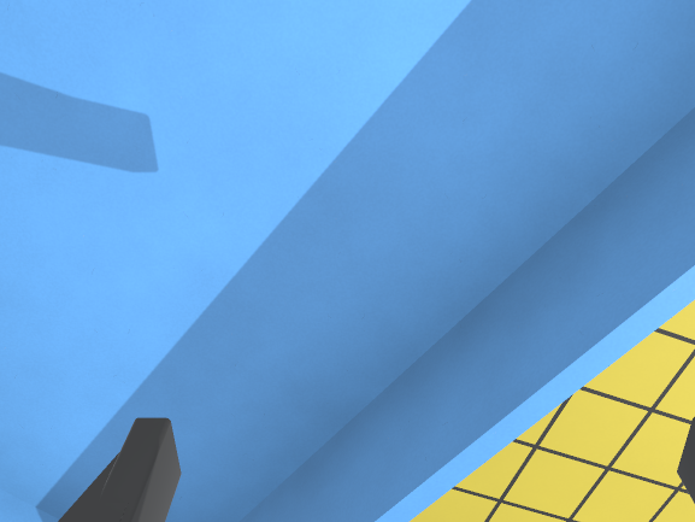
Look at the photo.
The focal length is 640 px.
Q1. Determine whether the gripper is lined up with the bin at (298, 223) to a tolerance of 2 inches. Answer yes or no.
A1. Yes

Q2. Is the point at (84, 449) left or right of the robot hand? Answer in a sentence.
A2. To center on the point at (84, 449), the arm must translate left.

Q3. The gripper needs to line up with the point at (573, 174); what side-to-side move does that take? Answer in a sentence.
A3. The sideways correction needed to align the end effector with the point at (573, 174) is 1.8 inches right.

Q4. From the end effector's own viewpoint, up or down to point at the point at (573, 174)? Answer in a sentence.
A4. In the wrist camera frame, the gripper points at the point at (573, 174) by going up.

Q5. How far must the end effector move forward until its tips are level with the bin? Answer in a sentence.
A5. The along-axis distance from the fingertips to the bin works out to 3.2 inches.

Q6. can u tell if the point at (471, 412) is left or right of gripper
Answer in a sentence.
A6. With the gripper as reference, the point at (471, 412) sits to the right.

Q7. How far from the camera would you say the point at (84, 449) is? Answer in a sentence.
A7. The camera is separated from the point at (84, 449) by 8.8 inches.

